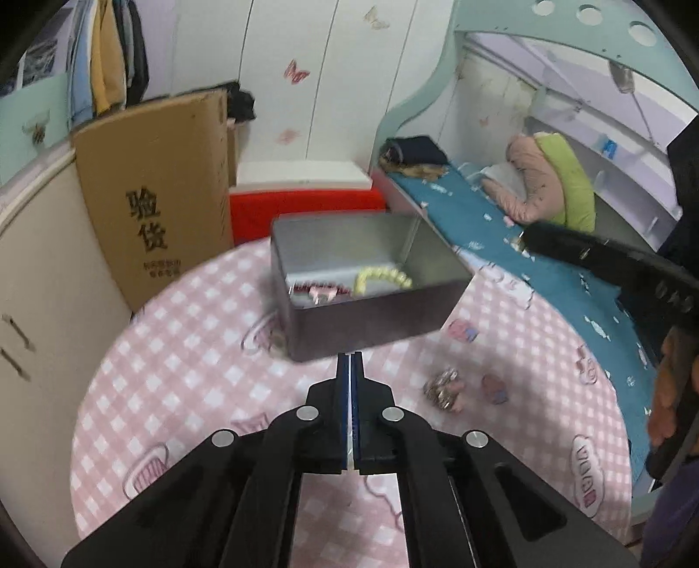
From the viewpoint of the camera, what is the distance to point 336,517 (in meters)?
0.12

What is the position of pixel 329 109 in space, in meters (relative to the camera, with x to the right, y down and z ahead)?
(-0.115, -0.970, 1.193)

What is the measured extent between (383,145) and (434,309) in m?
1.42

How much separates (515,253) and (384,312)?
1.07 metres

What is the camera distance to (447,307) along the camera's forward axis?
21.9cm

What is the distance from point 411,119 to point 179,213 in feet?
4.39

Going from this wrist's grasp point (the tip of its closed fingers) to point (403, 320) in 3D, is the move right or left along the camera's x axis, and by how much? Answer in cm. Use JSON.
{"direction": "right", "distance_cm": 4.0}

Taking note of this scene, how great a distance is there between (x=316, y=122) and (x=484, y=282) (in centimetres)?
132.9

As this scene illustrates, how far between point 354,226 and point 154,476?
0.856 ft

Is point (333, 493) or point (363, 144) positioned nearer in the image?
point (333, 493)

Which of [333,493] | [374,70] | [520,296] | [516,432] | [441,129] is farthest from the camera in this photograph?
[441,129]

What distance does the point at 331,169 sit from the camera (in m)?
1.31

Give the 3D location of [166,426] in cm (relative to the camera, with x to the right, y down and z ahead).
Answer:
(-13.1, 9.4, 14.0)

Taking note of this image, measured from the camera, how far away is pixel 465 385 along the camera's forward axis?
0.684ft

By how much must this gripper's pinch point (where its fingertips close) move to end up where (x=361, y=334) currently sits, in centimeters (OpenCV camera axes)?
(0.8, -0.4, 6.7)

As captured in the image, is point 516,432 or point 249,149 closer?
point 516,432

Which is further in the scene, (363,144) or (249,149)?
(363,144)

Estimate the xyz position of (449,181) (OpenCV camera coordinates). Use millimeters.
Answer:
(568, -640, 1394)

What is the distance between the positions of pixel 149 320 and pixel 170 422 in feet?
0.33

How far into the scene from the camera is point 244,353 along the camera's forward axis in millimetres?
197

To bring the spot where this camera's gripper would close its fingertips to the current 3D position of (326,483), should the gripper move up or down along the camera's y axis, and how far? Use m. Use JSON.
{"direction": "down", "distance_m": 0.087}

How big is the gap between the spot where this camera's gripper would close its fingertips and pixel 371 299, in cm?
5.0

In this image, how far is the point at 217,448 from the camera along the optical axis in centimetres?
6.0

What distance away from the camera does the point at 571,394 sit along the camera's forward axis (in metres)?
0.21

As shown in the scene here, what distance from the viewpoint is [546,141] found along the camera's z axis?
3.390ft

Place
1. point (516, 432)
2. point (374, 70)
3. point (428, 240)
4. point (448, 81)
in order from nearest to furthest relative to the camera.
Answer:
point (516, 432) < point (428, 240) < point (374, 70) < point (448, 81)

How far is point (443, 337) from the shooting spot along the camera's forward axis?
24.2 centimetres
